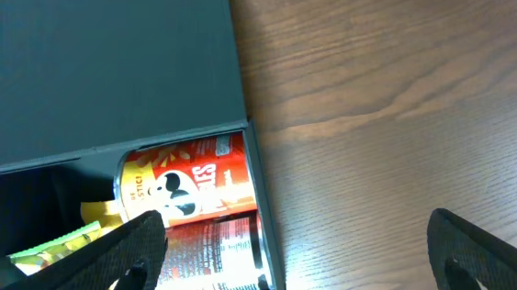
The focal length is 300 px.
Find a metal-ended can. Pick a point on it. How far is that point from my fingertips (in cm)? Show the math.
Where the fingertips would meet: at (290, 232), depth ≈ 9.5 cm
Metal-ended can: at (185, 179), depth ≈ 22.0 cm
Forward = object depth − fingertip depth = 22.0 − 9.5 = 12.5 cm
Right of the fingertips ≈ -7.8 cm
Down from the fingertips ≈ 0.7 cm
Straight-line distance = √(forward² + right² + down²) = √(12.5² + (-7.8)² + 0.7²) = 14.8 cm
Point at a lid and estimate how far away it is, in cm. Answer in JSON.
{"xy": [121, 74], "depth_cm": 22.0}
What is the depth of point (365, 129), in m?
0.298
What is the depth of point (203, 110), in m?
0.209
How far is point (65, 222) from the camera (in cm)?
28.0
